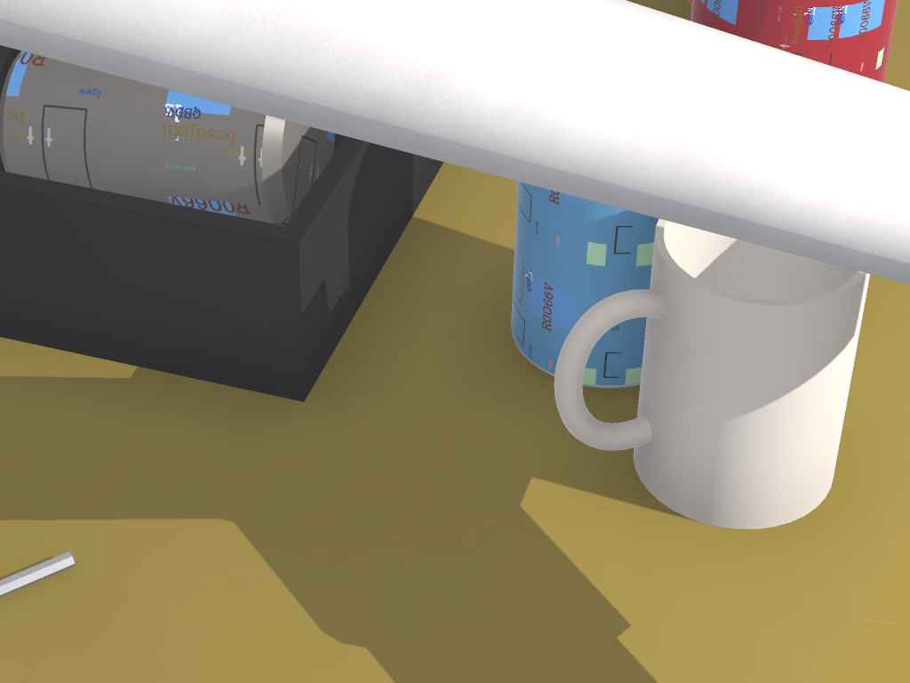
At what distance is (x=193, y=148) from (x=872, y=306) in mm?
287

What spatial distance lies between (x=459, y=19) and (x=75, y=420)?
0.346 meters

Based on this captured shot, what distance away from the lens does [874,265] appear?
552 millimetres

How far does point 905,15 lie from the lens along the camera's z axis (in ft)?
3.406

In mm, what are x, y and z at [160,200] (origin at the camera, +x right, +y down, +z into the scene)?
(-120, -57, 816)

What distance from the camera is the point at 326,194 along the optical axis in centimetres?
75.8

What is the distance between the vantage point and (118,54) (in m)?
0.449

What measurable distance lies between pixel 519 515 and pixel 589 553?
0.103 ft

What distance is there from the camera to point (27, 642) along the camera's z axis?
2.211 feet

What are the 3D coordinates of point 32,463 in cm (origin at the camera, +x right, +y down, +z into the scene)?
(-15.7, 4.5, 74.6)

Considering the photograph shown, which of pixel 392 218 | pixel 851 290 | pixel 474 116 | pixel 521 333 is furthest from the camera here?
pixel 392 218

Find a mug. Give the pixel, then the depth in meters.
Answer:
(728, 377), 0.686 meters

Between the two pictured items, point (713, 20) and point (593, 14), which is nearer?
point (593, 14)

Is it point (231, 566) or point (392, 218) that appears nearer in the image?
point (231, 566)

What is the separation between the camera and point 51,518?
722 mm

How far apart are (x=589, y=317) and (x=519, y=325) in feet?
0.353

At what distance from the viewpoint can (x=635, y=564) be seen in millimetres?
710

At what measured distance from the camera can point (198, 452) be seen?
0.753 meters
